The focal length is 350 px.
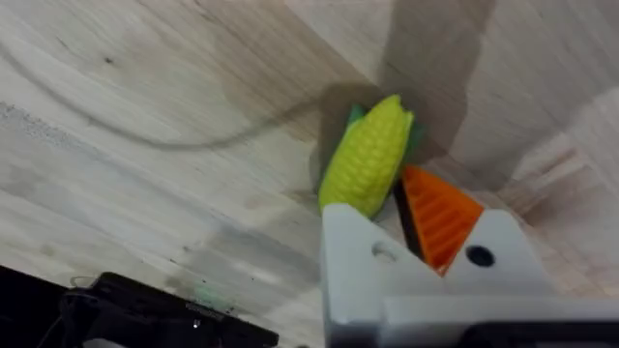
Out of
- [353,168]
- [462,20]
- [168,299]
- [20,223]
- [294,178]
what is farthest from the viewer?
[168,299]

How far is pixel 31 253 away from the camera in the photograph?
268 mm

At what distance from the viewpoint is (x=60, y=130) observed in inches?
7.54

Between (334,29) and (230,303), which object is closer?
(334,29)

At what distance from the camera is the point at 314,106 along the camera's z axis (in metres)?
0.172

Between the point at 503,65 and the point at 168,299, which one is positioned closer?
the point at 503,65

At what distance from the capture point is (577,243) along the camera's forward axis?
8.62 inches

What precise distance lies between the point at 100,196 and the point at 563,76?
0.258 meters

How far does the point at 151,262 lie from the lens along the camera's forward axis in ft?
0.865

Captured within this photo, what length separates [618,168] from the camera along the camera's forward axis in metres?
0.183

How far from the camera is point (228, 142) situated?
0.621ft

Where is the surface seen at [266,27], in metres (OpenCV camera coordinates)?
(-0.017, -0.064, 0.150)

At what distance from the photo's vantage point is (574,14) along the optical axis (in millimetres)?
139

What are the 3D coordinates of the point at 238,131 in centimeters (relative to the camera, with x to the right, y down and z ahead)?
(-3.6, -2.4, 18.5)

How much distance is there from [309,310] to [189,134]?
180mm

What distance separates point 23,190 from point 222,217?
12.7cm

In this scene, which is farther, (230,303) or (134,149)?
(230,303)

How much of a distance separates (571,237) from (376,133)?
148 millimetres

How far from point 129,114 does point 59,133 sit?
46 millimetres

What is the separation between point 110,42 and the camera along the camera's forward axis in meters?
0.159

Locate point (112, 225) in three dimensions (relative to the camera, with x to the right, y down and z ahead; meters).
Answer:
(-0.132, 0.033, 0.239)

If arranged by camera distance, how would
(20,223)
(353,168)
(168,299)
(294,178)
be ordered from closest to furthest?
(353,168)
(294,178)
(20,223)
(168,299)

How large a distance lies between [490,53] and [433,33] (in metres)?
0.027
